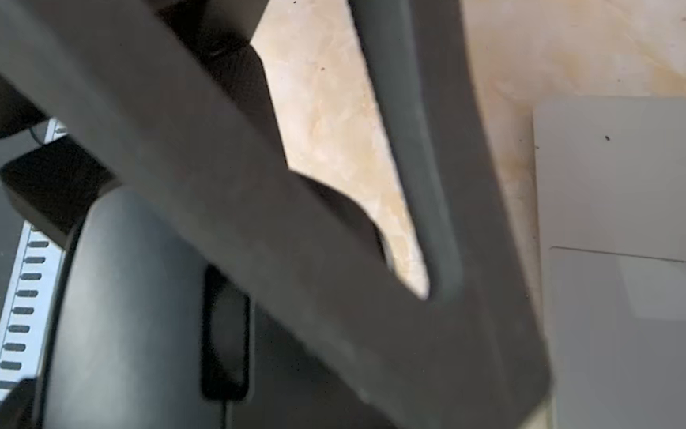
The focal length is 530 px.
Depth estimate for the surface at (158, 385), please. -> Its depth is about 3.1 inches.
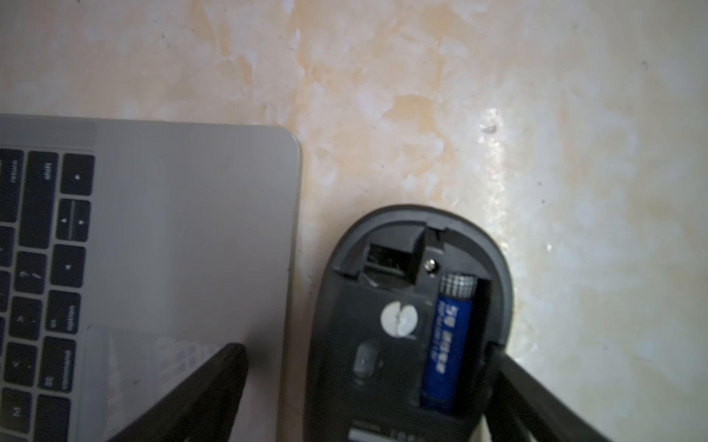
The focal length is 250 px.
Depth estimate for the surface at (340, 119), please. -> Its depth is about 4.2 inches.
